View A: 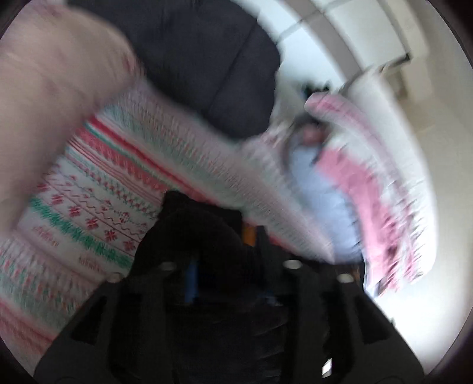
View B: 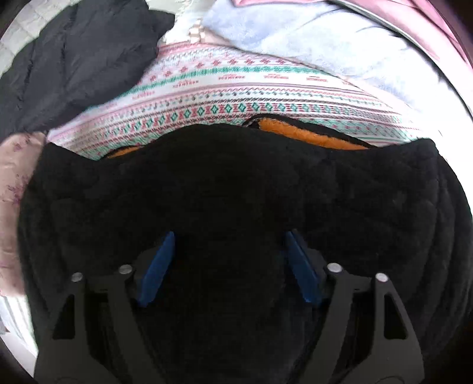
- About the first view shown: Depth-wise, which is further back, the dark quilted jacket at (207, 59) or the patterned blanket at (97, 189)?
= dark quilted jacket
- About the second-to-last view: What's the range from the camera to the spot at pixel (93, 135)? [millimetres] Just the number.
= 205
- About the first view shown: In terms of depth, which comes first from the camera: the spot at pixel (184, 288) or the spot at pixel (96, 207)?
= spot at pixel (184, 288)
